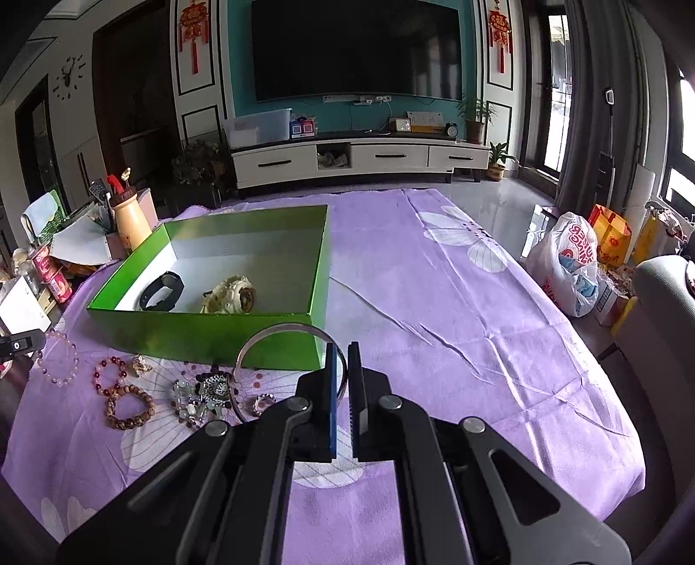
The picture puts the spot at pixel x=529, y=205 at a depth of 1.7 m.
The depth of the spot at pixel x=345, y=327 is 0.3 m.
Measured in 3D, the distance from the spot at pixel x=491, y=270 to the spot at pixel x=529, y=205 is 2.0 m.
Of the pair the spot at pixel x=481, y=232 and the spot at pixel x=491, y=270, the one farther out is the spot at pixel x=481, y=232.
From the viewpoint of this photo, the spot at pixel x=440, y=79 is 1.6 m away.
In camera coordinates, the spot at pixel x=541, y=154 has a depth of 2.1 m.
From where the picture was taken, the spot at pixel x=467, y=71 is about 1.6 m away.
